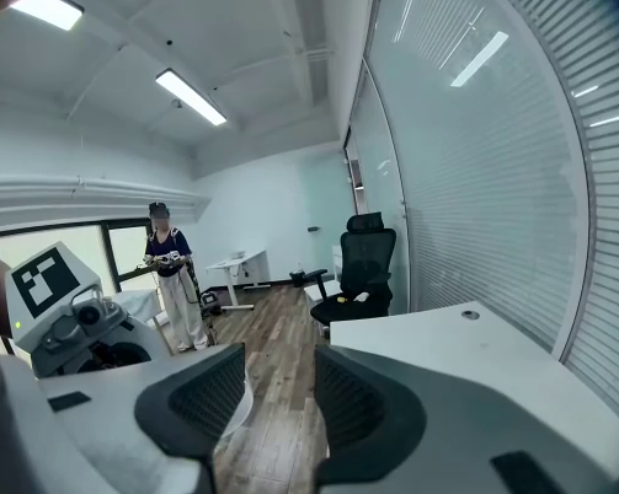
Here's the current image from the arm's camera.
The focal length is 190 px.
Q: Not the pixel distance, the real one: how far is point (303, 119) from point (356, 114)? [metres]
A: 1.608 metres.
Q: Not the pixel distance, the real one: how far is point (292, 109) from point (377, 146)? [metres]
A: 2.422 metres.
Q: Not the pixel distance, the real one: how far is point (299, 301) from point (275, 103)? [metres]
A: 3.427 metres.
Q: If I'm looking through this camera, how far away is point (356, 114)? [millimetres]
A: 1811 millimetres.
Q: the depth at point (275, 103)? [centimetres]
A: 286.0 centimetres.
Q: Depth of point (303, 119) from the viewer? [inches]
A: 119.1 inches.
